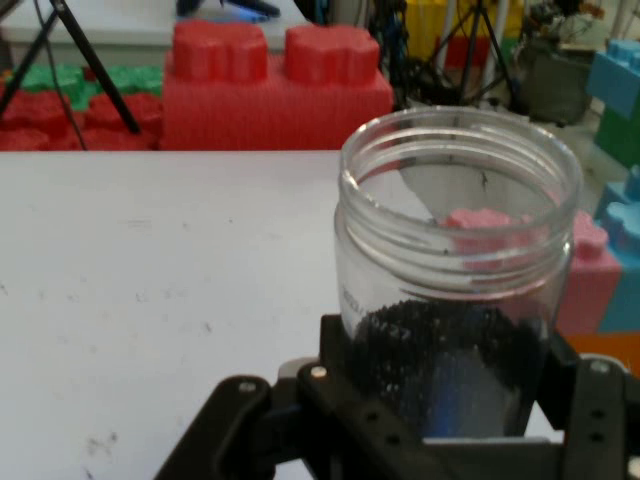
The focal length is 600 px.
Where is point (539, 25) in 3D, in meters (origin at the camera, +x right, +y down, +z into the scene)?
(1.038, -1.017, 2.889)

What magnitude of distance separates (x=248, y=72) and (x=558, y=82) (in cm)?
196.9

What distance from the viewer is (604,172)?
215.3 cm

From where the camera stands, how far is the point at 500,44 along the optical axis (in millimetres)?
2676

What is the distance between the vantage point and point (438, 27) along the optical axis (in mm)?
2900

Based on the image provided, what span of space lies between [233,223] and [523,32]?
2.731 meters

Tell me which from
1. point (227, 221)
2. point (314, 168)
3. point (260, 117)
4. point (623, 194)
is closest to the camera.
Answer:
point (227, 221)

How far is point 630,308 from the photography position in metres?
1.100

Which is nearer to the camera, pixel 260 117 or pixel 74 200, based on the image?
pixel 74 200

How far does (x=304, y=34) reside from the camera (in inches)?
32.21

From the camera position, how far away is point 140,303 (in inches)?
19.20

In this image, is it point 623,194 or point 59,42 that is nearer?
point 59,42

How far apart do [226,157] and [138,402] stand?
38.8cm

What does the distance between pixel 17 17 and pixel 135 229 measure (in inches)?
33.22

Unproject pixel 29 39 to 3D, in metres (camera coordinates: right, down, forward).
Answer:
(-0.541, -0.375, 1.138)

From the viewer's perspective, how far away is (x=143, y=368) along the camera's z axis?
427mm

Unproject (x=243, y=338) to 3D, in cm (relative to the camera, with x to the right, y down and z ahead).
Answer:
(-5.8, 7.5, 46.1)

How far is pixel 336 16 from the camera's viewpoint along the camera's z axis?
1.978 metres

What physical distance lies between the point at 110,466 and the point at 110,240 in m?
0.250

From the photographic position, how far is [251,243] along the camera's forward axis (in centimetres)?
57.3

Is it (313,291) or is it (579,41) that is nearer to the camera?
(313,291)

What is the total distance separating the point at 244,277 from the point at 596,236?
74.6 centimetres

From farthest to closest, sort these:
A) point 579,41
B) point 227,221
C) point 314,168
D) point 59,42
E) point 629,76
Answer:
point 579,41 > point 629,76 > point 59,42 > point 314,168 > point 227,221
